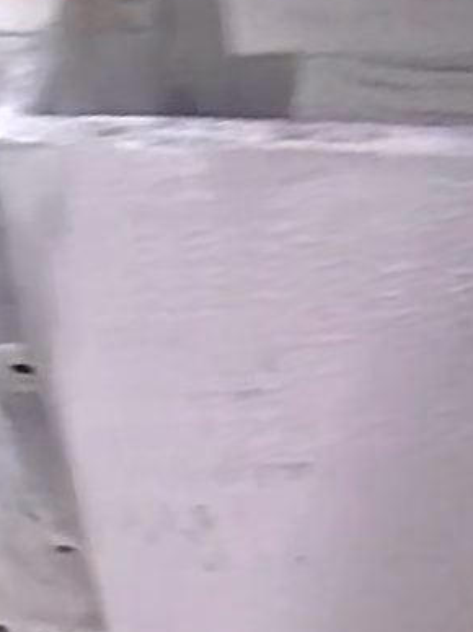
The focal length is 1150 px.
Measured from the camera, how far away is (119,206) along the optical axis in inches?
26.20

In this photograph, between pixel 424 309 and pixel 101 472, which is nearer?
pixel 424 309

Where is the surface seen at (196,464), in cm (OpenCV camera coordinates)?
(-3.1, 11.4, 88.6)

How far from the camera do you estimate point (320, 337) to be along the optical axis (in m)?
0.746

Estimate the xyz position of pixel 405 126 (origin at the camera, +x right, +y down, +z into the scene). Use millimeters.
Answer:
(90, -101, 628)

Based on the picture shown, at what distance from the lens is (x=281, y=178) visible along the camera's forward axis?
640 millimetres

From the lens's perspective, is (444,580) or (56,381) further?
(444,580)

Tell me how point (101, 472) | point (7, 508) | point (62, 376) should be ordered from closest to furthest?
point (62, 376) → point (101, 472) → point (7, 508)

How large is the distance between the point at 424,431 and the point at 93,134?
332 mm

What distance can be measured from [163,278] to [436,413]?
219 mm

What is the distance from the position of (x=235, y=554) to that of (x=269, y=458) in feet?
0.487

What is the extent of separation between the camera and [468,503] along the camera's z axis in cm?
87.5

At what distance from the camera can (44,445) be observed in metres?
0.980

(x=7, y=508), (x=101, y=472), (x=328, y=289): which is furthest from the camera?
(x=7, y=508)

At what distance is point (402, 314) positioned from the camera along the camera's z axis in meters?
0.721

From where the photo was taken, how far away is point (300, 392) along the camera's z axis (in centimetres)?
79.8

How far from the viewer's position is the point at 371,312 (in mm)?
722

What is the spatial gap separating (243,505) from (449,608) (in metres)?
0.218

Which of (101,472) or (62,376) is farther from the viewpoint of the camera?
(101,472)

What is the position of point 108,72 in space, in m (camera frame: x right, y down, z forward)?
(-0.095, -0.180, 0.855)

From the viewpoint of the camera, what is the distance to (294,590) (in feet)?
3.310

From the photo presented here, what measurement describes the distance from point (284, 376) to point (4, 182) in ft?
0.778

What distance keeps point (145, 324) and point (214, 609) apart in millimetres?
398
